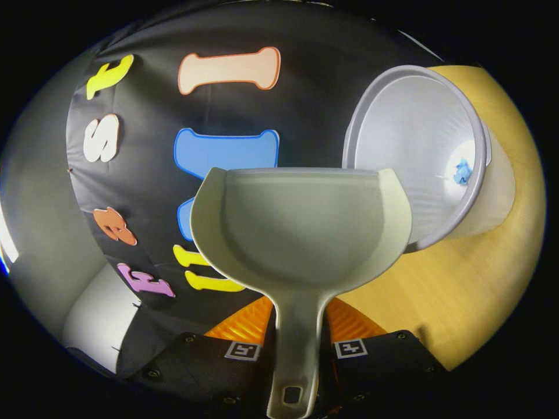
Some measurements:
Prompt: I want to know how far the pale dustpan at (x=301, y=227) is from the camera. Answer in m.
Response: 0.160 metres

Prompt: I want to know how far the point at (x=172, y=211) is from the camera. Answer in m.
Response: 0.586 metres

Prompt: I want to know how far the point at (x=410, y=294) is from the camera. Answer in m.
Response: 0.314 metres

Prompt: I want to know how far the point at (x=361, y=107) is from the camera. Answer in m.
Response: 0.244 metres

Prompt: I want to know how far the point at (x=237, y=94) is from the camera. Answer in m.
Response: 0.463 metres

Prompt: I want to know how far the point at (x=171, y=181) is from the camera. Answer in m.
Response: 0.563 metres

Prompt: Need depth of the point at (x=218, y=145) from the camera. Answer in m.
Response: 0.522 metres

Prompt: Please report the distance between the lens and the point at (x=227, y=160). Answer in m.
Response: 0.537 metres

